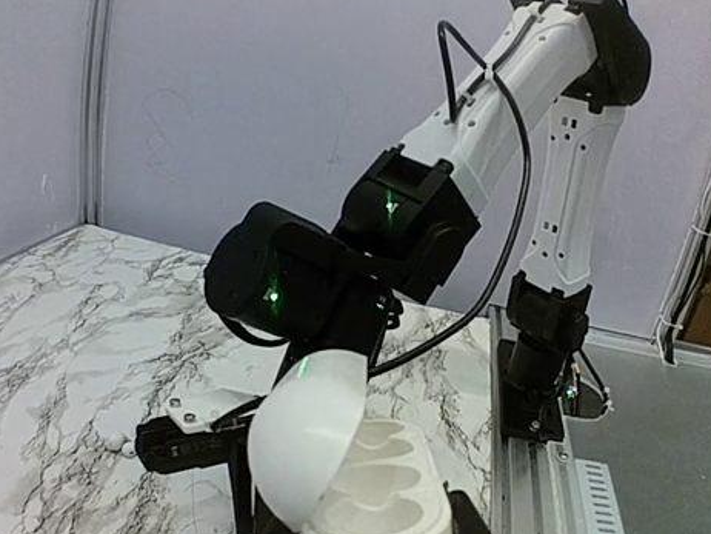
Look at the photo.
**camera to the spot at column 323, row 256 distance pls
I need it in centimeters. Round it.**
Estimated at 30 cm.

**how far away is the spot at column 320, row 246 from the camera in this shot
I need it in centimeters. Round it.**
Around 29 cm.

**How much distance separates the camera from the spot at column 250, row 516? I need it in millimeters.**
It's 334 mm away.

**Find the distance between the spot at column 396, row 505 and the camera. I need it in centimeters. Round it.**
About 8 cm from the camera.

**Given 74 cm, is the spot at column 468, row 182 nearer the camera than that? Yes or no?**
yes

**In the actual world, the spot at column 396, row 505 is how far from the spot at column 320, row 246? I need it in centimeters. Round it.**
Close to 22 cm.

